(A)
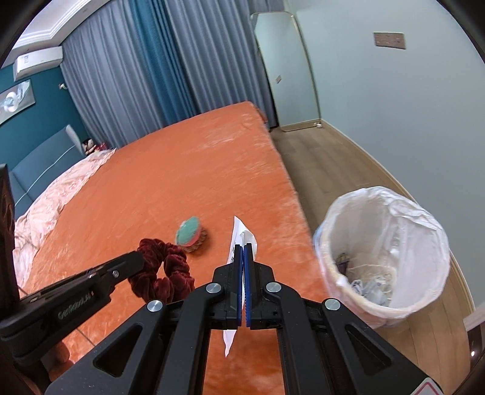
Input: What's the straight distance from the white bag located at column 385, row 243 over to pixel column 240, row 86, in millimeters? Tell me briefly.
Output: About 1899 millimeters.
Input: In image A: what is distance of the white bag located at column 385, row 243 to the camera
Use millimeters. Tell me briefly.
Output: About 336 millimeters from the camera.
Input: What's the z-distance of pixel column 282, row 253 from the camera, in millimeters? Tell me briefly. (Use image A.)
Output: 314 millimeters or so.
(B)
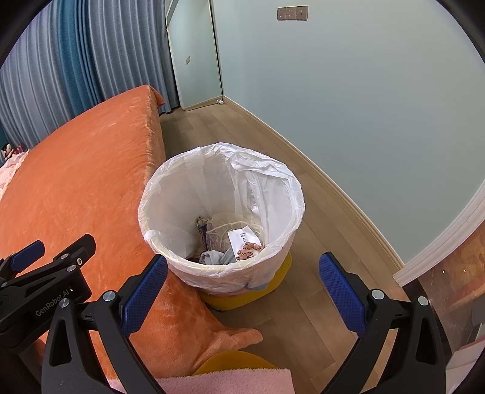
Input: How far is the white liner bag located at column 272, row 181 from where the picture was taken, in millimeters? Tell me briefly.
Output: Approximately 332 millimeters.
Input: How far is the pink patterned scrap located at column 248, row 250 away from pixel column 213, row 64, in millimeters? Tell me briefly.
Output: Roughly 2059 millimeters.
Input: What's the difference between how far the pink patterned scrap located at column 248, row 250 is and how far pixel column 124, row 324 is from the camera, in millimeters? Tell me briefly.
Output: Depth difference is 347 millimeters.
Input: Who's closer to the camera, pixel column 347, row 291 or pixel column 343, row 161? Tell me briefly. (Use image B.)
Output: Going with pixel column 347, row 291.
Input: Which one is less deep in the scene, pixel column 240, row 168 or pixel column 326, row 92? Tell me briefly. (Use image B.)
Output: Pretty sure it's pixel column 240, row 168.
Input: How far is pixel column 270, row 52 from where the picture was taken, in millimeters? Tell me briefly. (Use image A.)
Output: It's 1468 millimeters away.
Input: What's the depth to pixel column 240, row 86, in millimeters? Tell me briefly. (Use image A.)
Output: Estimated at 1671 millimeters.
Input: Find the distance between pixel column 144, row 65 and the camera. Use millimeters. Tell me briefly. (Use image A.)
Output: Close to 1385 millimeters.
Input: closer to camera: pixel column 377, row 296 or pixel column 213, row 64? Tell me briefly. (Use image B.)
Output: Pixel column 377, row 296 is in front.
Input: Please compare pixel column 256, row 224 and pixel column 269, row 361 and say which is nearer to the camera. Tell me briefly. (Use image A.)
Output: Should be pixel column 269, row 361.
